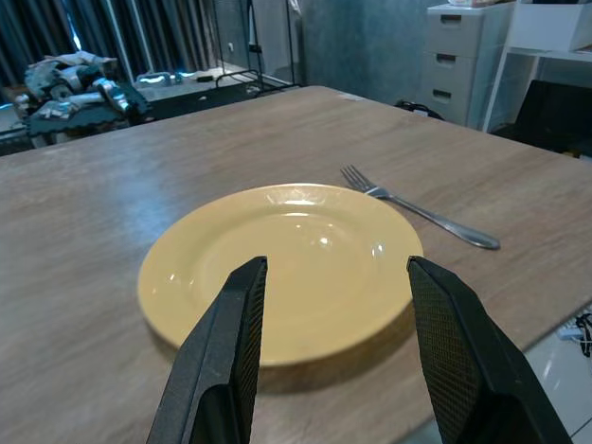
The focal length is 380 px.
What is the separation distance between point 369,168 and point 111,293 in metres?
0.279

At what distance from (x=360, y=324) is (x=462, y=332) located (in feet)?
0.481

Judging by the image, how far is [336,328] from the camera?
0.216 meters

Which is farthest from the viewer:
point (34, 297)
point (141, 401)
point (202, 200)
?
point (202, 200)

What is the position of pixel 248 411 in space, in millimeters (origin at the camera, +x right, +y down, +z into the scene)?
(-9, 38, 76)

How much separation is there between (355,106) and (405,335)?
1.608ft

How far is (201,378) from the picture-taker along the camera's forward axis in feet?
0.216

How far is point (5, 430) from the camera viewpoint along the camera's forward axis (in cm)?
19.4

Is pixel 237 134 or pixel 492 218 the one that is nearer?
pixel 492 218

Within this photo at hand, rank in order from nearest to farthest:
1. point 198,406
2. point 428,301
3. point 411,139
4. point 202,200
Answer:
point 198,406 < point 428,301 < point 202,200 < point 411,139

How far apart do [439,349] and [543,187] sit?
33.6cm

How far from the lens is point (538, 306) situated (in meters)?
0.228

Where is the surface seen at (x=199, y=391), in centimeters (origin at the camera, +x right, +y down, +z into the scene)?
(-1.6, 2.9, 6.4)

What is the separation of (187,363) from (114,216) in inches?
13.59

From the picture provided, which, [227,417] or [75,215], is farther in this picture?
[75,215]

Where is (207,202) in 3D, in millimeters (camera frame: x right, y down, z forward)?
(-87, -19, 376)

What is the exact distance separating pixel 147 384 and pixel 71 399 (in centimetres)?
4.1

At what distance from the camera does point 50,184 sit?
466 mm

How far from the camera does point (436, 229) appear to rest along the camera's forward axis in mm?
305

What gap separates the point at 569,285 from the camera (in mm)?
240

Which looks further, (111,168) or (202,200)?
(111,168)

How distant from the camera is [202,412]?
0.205 ft

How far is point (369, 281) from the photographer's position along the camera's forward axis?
24.6 centimetres
